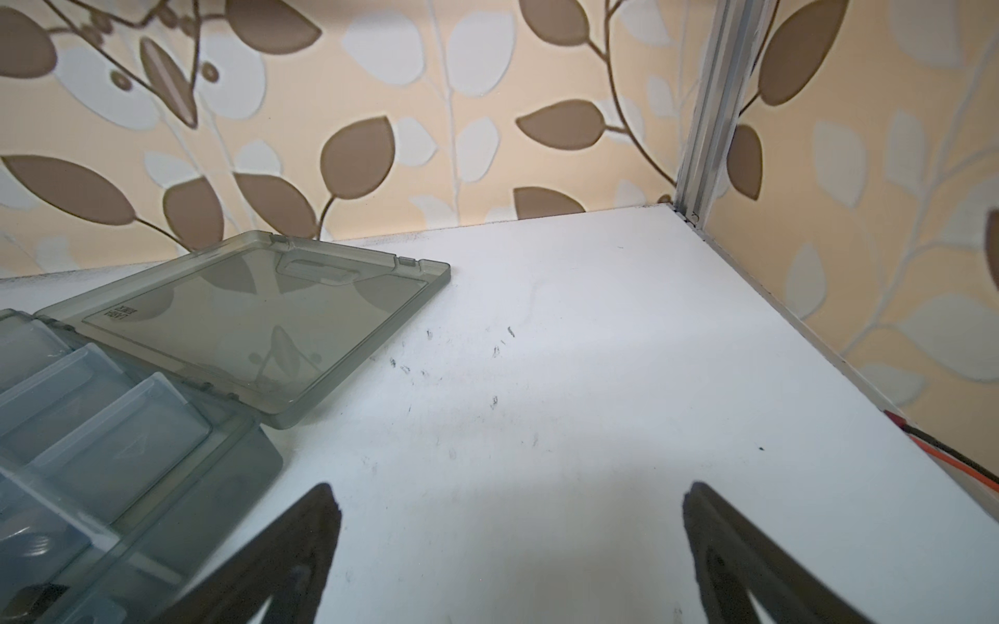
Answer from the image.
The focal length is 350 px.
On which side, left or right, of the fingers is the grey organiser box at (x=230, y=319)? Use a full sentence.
To reach the grey organiser box at (x=230, y=319), the hand has to go left.

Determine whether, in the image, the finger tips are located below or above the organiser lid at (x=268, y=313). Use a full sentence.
In the image, the finger tips are below the organiser lid at (x=268, y=313).

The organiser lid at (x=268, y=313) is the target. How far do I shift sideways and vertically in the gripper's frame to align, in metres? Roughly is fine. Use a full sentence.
The alignment correction needed for the organiser lid at (x=268, y=313) in gripper coordinates is 0.23 m to the left and 0.07 m down.

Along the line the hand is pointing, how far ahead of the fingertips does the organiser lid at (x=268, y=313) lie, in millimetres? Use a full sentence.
The axial distance from the jaws to the organiser lid at (x=268, y=313) is 232 mm.

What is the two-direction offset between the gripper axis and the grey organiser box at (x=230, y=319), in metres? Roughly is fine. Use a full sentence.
The in-plane displacement from the gripper axis to the grey organiser box at (x=230, y=319) amounts to 0.26 m to the left and 0.07 m down.

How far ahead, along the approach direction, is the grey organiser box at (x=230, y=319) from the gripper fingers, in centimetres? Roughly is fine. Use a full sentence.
The grey organiser box at (x=230, y=319) lies ahead of the gripper tips, along the gripper axis, by 22 cm.

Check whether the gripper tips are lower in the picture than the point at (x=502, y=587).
No.

